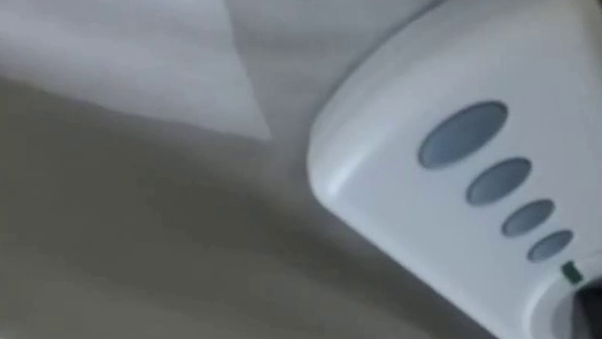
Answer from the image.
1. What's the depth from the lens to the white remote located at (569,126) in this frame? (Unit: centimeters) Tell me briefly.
Close to 13.1 cm.
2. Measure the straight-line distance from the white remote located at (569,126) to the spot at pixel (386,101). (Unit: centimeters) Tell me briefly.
Looks like 2.9 cm.
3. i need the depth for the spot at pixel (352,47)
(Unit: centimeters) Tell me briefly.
Roughly 14.3 cm.
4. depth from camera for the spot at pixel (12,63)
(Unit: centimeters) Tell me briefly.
About 15.4 cm from the camera.
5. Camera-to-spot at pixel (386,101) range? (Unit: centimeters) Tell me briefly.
Depth: 13.3 cm.
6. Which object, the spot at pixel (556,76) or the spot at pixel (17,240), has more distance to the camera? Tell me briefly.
Probably the spot at pixel (17,240).
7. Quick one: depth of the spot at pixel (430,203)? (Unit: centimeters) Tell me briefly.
14.1 cm or so.
